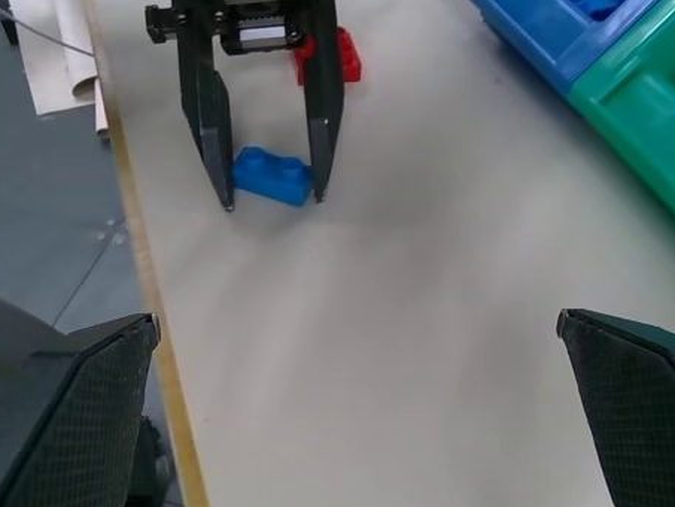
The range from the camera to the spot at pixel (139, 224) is twenty-three centimetres.
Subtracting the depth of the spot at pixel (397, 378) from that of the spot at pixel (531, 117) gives nine centimetres.
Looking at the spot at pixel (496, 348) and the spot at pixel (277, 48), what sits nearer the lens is the spot at pixel (496, 348).
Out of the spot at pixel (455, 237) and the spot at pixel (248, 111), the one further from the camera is the spot at pixel (248, 111).
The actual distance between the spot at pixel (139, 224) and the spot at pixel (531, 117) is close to eighteen centimetres.
